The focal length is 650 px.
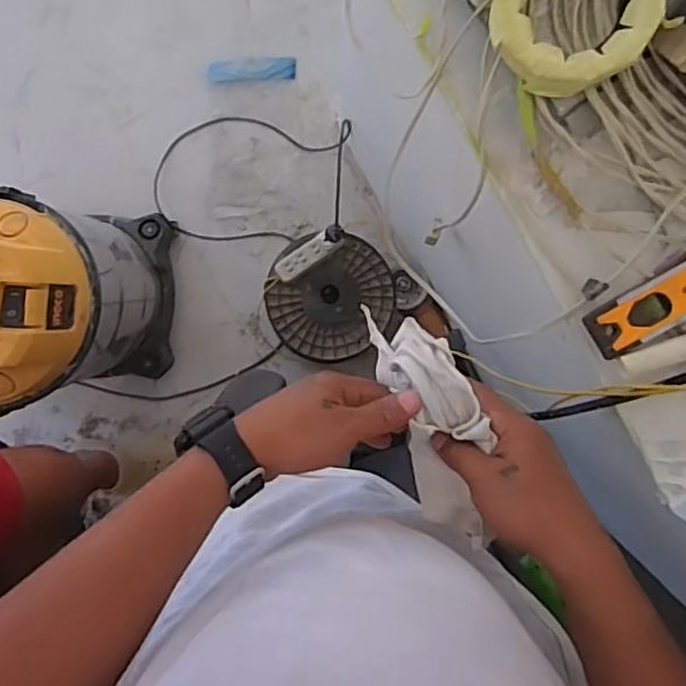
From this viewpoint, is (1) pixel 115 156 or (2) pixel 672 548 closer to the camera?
(2) pixel 672 548

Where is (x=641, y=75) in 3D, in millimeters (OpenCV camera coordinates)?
(244, -220, 518)

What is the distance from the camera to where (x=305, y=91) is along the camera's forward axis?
1.327m

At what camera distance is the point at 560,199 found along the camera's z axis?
54.6cm

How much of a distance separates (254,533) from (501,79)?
43.0cm

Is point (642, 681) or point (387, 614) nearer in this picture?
point (387, 614)

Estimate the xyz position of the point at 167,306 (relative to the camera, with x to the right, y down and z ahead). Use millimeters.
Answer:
(-359, -79, 1303)

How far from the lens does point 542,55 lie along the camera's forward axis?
47.9 centimetres

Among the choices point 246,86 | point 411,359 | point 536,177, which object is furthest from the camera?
point 246,86

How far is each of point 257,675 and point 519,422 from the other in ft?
0.832

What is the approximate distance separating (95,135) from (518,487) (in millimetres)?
1243

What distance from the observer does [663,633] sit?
1.370 ft

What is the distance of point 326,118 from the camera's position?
4.400 feet

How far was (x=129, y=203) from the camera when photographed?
1346 mm

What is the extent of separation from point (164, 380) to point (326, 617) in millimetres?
1119

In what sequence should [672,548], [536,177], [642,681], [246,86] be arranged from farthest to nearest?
[246,86] → [672,548] → [536,177] → [642,681]

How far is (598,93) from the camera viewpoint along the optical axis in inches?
20.31

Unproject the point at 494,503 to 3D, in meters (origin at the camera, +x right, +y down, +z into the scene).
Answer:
(0.101, 0.105, 0.461)

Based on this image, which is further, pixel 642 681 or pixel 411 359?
pixel 411 359

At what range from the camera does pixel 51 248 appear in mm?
870

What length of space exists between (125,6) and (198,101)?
0.880 ft

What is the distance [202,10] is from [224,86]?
0.606 ft

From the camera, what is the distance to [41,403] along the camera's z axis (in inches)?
54.47
